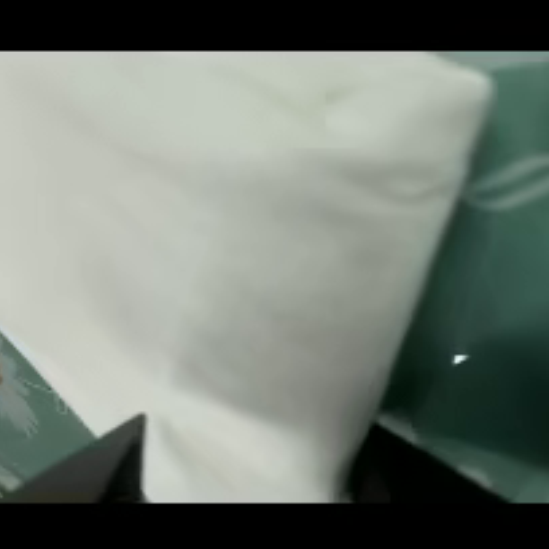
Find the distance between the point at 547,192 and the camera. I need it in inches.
The camera is 4.0 in from the point at 547,192.

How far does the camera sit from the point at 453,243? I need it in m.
Around 0.118 m.

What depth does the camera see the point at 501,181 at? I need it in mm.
The depth is 107 mm.

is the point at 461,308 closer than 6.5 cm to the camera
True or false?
False

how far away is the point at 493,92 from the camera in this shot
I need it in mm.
Maybe 102 mm.

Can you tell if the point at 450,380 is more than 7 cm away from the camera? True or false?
True

